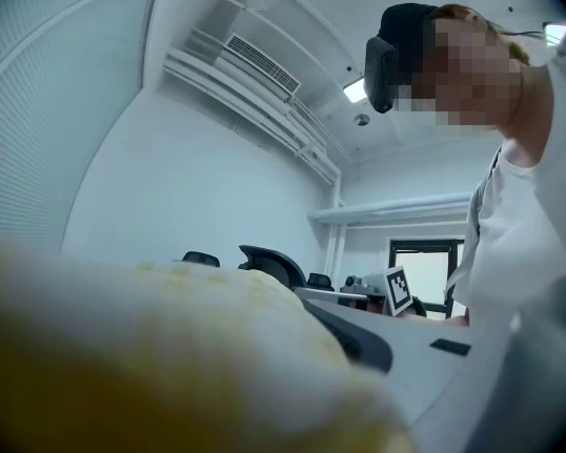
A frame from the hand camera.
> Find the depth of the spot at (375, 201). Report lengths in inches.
The spot at (375, 201) sits about 87.5in away.
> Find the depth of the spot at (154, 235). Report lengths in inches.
The spot at (154, 235) sits about 47.2in away.
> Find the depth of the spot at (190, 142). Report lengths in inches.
The spot at (190, 142) sits about 57.4in away.
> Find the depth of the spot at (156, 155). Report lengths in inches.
The spot at (156, 155) sits about 47.4in away.
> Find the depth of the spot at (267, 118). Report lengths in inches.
The spot at (267, 118) sits about 68.2in away.
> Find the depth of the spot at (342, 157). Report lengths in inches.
The spot at (342, 157) sits about 105.8in away.
